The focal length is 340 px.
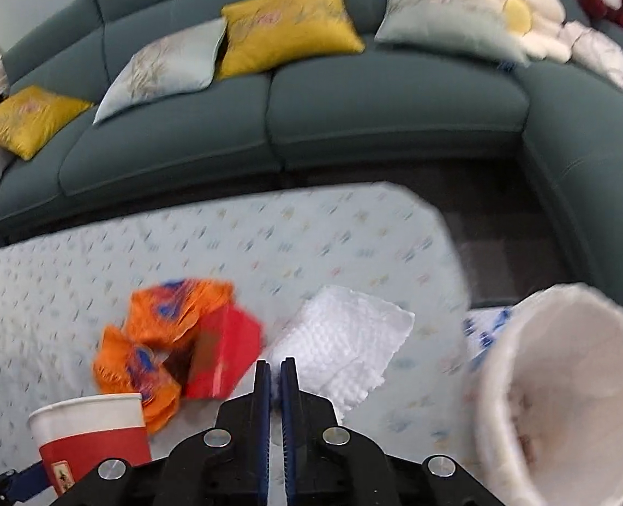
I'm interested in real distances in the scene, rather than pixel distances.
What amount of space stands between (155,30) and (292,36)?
65.2cm

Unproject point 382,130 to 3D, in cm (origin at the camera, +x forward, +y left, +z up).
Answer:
(78.3, -17.7, 30.3)

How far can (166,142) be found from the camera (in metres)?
0.81

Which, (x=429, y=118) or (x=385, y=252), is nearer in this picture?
(x=385, y=252)

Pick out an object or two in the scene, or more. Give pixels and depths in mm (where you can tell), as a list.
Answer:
- cup (94, 440): 130 mm
- white paper towel (345, 342): 135 mm
- red box (230, 353): 302 mm
- dark green corner sofa (328, 101): 767 mm
- white-lined waste bin (563, 402)

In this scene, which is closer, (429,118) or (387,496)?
(387,496)

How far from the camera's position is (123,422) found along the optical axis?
14.8cm

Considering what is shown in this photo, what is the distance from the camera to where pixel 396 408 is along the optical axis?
280mm

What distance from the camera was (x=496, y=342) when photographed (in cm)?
27.2

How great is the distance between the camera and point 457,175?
1082 millimetres

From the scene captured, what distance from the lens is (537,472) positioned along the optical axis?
1.103 feet

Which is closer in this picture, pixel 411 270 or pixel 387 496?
pixel 387 496

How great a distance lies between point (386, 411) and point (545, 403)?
29.8 centimetres

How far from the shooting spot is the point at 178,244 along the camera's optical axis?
17.64 inches

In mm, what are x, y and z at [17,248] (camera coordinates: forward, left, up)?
(532, 635, 30)

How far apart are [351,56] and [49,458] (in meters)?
1.00

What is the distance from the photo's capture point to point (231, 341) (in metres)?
0.30

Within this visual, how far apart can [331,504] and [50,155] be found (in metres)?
1.31
